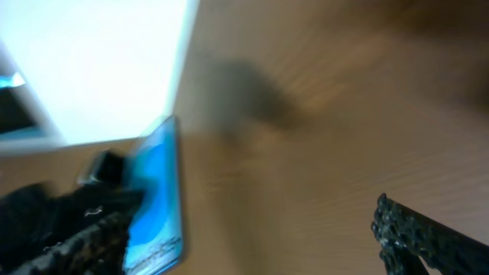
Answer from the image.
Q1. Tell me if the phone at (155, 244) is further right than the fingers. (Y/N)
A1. N

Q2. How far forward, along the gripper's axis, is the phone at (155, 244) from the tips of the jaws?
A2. Approximately 8cm.

